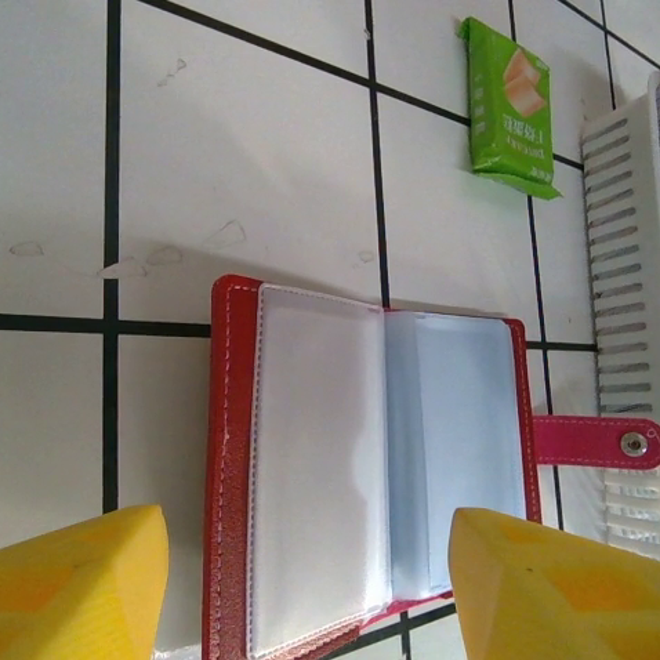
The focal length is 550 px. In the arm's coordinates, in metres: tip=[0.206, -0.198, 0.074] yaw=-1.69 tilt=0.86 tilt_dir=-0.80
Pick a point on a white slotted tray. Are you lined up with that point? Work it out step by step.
White slotted tray: at (649, 514)
Spot straight below the gripper: (197, 505)
Error right in the picture ≈ 0.217 m
Error up in the picture ≈ -0.021 m
Picture right, in the arm's axes = (cos(yaw), sin(yaw)) = (cos(-1.69), sin(-1.69)) = (-0.119, -0.993)
Picture up, in the arm's axes = (-sin(yaw), cos(yaw)) = (0.993, -0.119)
Move = error right × picture right + error up × picture up = 0.217 × (-0.119, -0.993) + (-0.021) × (0.993, -0.119) = (-0.047, -0.213) m
Target = tip + move = (0.206, -0.198) + (-0.047, -0.213) = (0.159, -0.411) m
Length of the move = √((-0.047)² + (-0.213)²) = 0.218 m
Lined up (within 0.02 m)? 0.218 ≥ 0.02, so no
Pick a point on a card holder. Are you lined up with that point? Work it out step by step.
Card holder: at (363, 420)
Spot straight below the gripper: (197, 505)
Error right in the picture ≈ 0.059 m
Error up in the picture ≈ 0.020 m
Picture right, in the arm's axes = (cos(yaw), sin(yaw)) = (cos(-1.69), sin(-1.69)) = (-0.119, -0.993)
Picture up, in the arm's axes = (-sin(yaw), cos(yaw)) = (0.993, -0.119)
Move = error right × picture right + error up × picture up = 0.059 × (-0.119, -0.993) + 0.020 × (0.993, -0.119) = (0.013, -0.061) m
Target = tip + move = (0.206, -0.198) + (0.013, -0.061) = (0.219, -0.259) m
Length of the move = √(0.013² + (-0.061)²) = 0.062 m
Lined up (within 0.02 m)? 0.062 ≥ 0.02, so no
